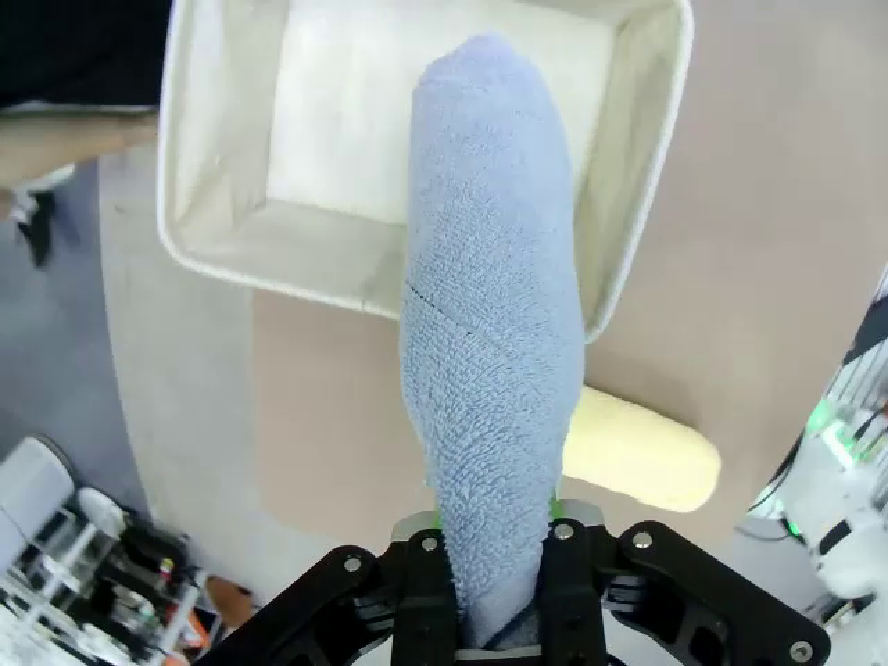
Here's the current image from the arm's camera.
Input: Quick check: the towel seen at (x=486, y=348) wider than 3 inches? (Y/N)
Output: N
Input: Estimate the distance between the camera and the towel seen at (x=486, y=348). Report lengths in inches.
Output: 5.2 inches
